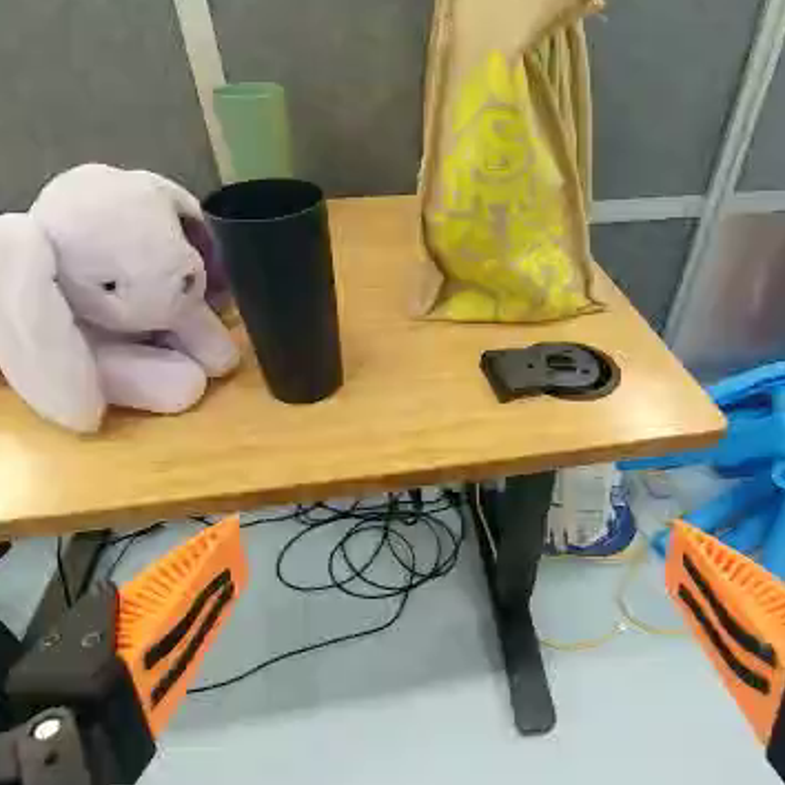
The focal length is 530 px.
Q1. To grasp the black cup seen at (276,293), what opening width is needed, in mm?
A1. roughly 73 millimetres

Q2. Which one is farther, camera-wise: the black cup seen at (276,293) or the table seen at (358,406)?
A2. The table sits farther back.

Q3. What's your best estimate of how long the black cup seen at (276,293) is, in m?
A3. Around 0.178 metres long.

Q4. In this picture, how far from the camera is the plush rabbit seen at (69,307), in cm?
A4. 38.5 centimetres.

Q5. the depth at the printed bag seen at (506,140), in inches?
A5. Roughly 16.8 inches from the viewpoint.

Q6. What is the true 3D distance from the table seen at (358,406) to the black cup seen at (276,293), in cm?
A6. Somewhere around 12.3 centimetres.

